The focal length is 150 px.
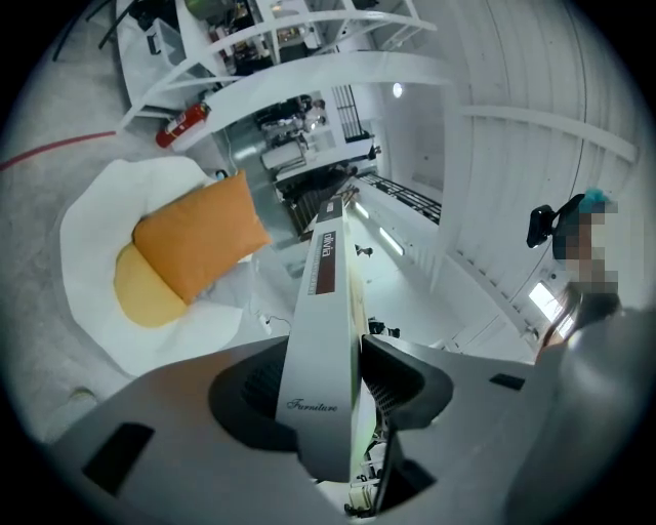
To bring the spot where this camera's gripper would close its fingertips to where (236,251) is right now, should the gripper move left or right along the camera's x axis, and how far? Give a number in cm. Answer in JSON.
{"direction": "left", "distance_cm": 41.3}

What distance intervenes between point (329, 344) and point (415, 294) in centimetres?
360.3

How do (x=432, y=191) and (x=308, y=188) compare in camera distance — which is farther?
(x=432, y=191)

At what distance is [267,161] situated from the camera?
2374 millimetres

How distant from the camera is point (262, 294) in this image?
168.9 cm

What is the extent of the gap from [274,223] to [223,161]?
184.3 centimetres

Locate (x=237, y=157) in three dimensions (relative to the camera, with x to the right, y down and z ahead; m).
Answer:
(-1.180, -1.297, 1.604)

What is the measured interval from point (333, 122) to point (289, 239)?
454.8cm

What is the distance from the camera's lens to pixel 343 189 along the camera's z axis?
5.037m

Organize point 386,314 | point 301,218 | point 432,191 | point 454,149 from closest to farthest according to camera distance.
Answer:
point 454,149 < point 386,314 < point 301,218 < point 432,191

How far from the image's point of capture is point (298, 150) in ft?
7.670

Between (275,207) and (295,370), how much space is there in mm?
3189

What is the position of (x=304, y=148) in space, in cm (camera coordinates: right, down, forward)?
(-44.7, -200.3, 244.5)

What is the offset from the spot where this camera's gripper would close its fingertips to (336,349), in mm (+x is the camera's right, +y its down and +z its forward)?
(-5, -9, -41)

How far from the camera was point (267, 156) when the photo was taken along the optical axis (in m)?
2.325

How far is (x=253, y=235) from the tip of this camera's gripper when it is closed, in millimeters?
673

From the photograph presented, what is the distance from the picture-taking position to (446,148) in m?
1.324

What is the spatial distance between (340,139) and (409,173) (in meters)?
3.013

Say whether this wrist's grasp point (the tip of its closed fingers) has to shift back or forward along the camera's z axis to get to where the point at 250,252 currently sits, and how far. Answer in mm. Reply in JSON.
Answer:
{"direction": "forward", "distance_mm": 581}

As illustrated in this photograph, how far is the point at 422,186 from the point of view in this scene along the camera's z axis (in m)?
4.892

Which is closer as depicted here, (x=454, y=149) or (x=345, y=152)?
(x=454, y=149)

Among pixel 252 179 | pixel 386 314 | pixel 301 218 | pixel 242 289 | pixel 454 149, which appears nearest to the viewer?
pixel 242 289

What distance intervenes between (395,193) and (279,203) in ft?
10.944

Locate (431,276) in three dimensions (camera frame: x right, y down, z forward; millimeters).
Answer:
(2217, 387, 3036)

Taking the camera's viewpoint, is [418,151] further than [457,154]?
Yes

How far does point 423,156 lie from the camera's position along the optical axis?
441.1 centimetres

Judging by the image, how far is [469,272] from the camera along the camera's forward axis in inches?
69.56
